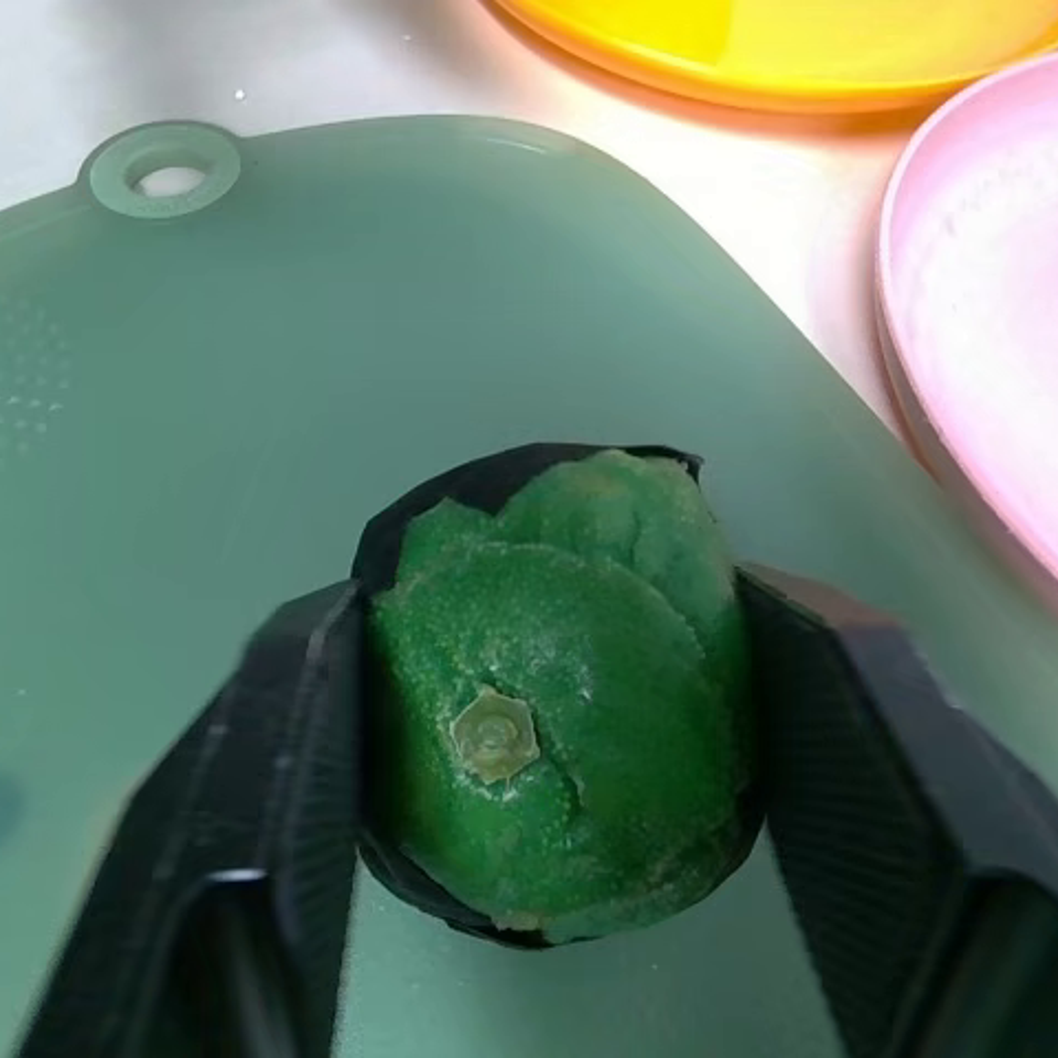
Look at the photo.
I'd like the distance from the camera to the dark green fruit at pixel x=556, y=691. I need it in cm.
8.2

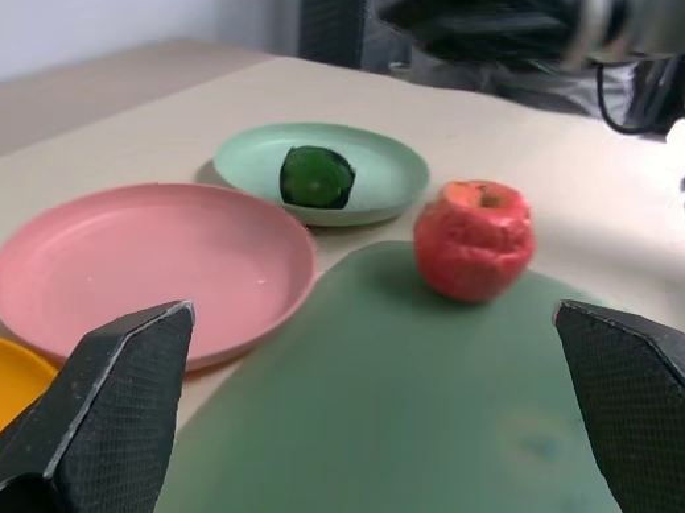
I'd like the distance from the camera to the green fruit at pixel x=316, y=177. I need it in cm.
38.3

